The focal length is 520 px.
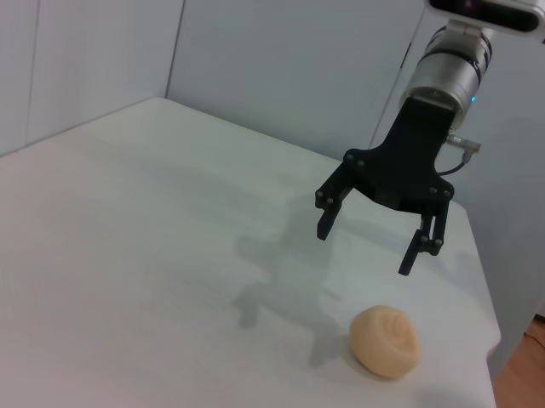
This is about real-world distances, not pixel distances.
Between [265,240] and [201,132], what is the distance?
322 mm

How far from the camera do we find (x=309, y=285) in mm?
548

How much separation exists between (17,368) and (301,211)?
0.422m

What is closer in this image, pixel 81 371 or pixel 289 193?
pixel 81 371

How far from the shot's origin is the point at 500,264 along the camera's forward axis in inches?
37.19

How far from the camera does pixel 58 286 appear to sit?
0.434 m

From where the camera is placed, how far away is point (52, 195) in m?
0.556

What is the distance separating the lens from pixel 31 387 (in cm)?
34.3

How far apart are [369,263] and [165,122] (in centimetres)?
42.1

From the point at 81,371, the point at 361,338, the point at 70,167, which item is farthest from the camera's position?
the point at 70,167

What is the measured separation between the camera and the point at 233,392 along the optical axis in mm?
390

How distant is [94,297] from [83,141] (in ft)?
1.056

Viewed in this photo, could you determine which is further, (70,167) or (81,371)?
(70,167)

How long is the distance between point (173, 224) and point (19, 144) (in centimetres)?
21.5

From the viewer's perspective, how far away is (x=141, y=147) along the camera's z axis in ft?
2.404

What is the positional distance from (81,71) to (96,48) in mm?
41

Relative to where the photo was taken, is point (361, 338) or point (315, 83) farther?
point (315, 83)

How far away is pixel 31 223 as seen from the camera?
50.0 cm

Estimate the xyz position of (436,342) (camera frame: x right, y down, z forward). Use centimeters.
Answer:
(17.0, 13.7, 52.6)

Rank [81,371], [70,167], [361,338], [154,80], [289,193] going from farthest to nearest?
[154,80] → [289,193] → [70,167] → [361,338] → [81,371]

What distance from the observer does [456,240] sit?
0.768 m

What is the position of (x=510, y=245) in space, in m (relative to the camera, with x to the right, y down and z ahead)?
(0.431, 0.069, 0.927)

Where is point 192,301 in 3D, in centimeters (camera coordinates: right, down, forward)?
(-6.7, 8.6, 46.8)
